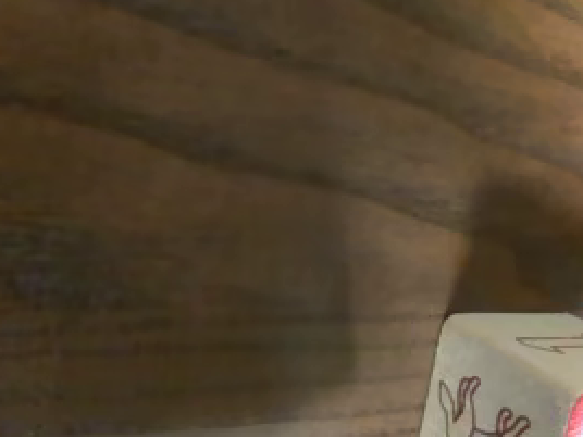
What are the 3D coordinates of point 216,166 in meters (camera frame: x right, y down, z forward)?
(-0.010, -0.007, 0.094)

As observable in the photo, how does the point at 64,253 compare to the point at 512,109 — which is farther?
the point at 512,109

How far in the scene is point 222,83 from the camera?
0.09 metres

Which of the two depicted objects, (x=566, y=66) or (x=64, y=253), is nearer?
(x=64, y=253)

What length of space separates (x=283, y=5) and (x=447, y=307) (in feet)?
0.18

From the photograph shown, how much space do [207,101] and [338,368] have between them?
0.04m

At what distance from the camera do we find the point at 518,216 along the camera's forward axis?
0.379 feet

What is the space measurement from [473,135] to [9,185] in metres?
0.07

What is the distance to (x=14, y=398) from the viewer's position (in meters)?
0.09

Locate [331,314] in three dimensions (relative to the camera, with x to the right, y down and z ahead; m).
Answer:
(0.006, 0.014, 0.106)

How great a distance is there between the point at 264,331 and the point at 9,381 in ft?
0.11

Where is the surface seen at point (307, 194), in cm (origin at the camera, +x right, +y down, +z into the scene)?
(0.3, -0.3, 10.0)

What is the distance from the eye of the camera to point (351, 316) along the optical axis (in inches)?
4.22

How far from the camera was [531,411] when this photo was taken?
0.09 metres

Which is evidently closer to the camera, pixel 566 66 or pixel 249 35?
pixel 249 35

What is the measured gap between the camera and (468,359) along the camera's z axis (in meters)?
0.11

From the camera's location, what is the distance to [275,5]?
3.63 inches

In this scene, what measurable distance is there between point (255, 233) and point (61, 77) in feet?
0.10

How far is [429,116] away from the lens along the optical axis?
0.344 ft

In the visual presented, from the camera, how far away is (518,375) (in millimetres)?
96
